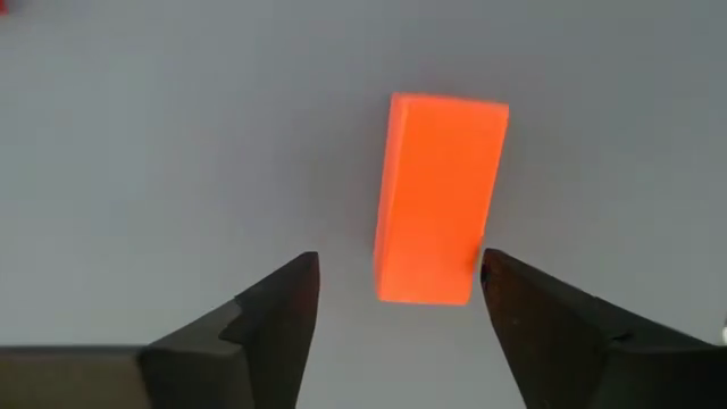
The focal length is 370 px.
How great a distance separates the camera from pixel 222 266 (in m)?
0.152

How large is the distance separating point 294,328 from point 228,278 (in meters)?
0.082

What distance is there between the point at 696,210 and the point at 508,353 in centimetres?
12.4

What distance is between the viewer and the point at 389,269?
0.396 ft

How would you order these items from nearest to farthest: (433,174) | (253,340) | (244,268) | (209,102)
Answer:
(253,340) < (433,174) < (209,102) < (244,268)

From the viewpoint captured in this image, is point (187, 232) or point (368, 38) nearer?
point (368, 38)

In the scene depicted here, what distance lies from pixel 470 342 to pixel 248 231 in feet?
0.365

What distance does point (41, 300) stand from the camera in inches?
6.08

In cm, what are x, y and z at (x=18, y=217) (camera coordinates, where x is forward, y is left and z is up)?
(14.2, 13.6, -0.4)

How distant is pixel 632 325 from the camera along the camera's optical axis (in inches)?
2.44

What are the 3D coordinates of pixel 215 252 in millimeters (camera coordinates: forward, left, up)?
(150, 62, -18)

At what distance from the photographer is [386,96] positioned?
0.131m

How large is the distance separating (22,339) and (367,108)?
18.1 centimetres

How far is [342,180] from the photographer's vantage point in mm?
141

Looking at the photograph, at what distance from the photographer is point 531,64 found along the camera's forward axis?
5.08 inches

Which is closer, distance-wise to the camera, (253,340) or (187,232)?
(253,340)

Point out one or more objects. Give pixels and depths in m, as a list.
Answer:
- grey table (170, 148): 0.135 m
- orange-red brick (441, 199): 0.112 m

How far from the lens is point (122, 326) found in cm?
16.0
